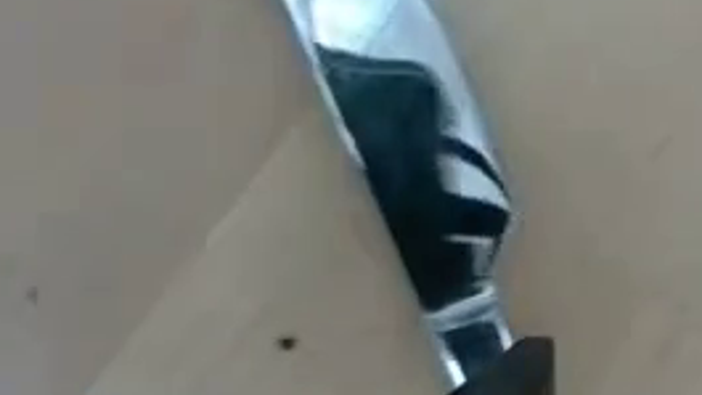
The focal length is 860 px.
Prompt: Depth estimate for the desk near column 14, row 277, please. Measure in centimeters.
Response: about 13.4 cm

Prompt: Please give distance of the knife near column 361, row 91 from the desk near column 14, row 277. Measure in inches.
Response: about 2.2 in

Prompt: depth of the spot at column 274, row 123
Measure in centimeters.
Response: about 13.1 cm

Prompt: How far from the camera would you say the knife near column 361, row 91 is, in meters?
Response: about 0.127 m

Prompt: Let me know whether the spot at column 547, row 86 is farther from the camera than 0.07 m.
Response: yes

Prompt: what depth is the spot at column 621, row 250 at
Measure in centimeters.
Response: about 13.0 cm

